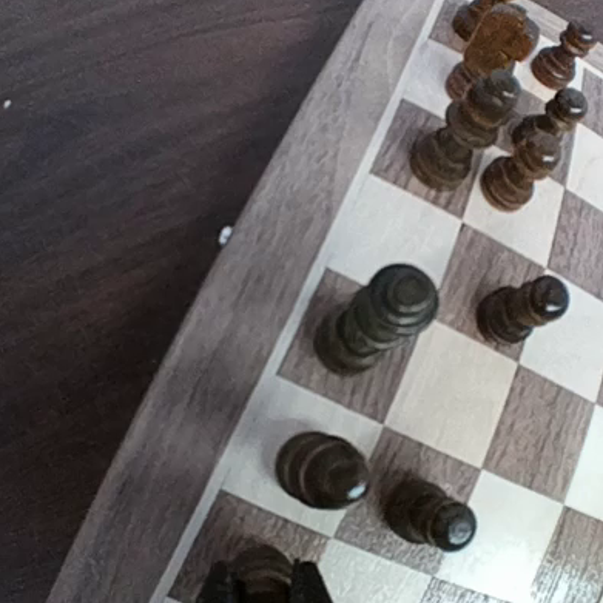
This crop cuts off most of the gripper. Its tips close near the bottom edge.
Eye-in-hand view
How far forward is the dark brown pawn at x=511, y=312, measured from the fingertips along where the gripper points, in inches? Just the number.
1.8
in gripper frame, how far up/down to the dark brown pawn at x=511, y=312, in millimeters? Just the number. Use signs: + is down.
-39
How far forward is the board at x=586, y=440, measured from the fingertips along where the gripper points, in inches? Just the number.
1.5
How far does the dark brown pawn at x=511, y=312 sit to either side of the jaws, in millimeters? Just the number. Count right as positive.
61
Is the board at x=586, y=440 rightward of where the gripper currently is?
Yes.
